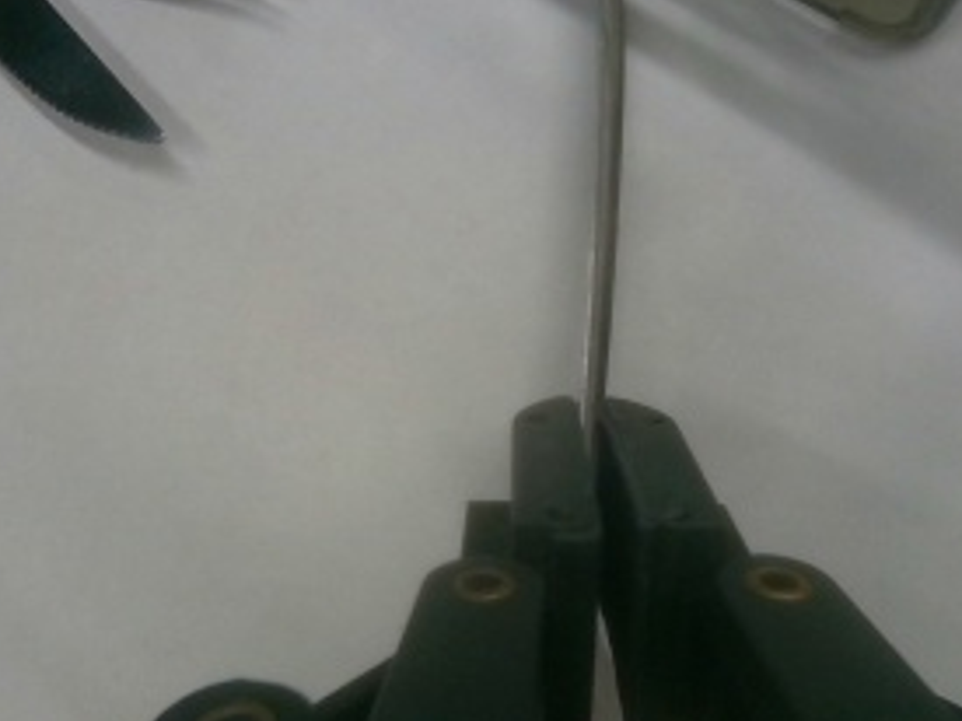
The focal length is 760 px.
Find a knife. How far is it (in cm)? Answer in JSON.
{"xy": [5, 19], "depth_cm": 15.1}
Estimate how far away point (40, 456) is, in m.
0.131
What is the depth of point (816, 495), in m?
0.118
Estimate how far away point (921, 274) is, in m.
0.125
